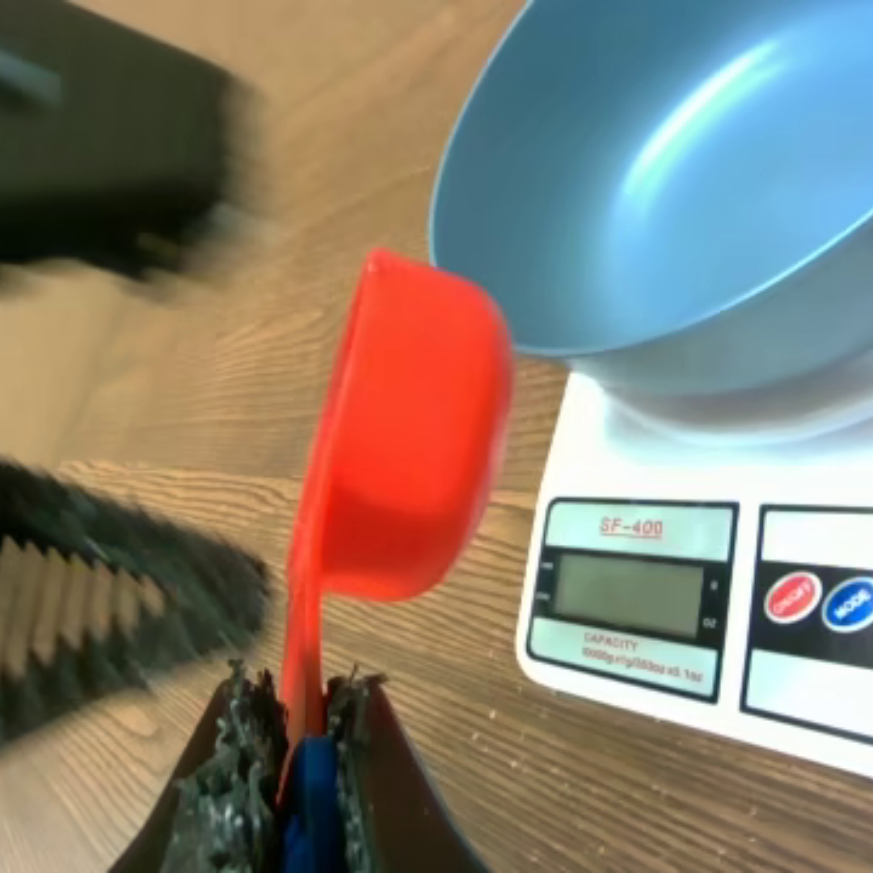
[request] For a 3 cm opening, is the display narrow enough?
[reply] Yes
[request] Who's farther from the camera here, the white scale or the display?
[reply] display
